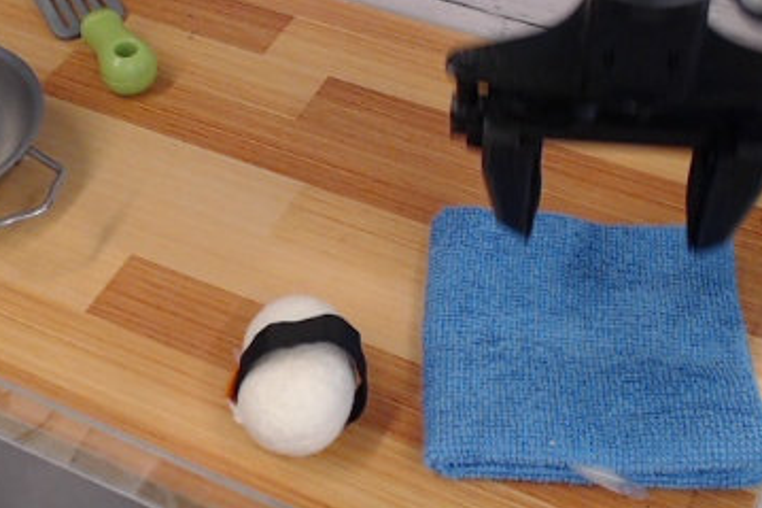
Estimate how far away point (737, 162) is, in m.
0.36
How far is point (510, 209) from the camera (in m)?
0.40
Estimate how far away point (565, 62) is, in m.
0.36
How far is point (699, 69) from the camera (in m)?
0.36
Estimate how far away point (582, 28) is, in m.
0.37
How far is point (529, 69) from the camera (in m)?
0.36
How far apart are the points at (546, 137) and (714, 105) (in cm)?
5.0
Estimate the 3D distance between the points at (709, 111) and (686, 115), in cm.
0.7
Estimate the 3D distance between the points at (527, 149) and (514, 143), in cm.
0.4
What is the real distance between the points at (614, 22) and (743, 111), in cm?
5.5
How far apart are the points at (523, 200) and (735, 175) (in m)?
0.06
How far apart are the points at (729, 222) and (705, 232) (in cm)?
0.9
